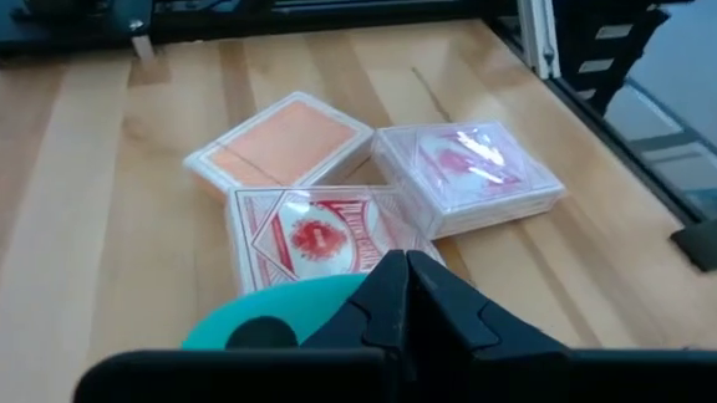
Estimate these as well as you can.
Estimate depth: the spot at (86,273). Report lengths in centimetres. ~19.1 cm.
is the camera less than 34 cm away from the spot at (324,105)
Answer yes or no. Yes.
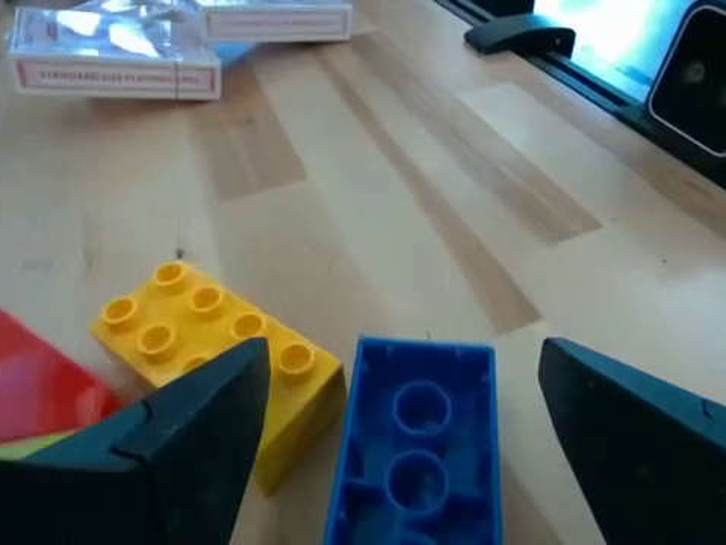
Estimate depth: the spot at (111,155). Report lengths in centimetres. ~22.6 cm.
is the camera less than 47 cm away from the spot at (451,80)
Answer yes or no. Yes.
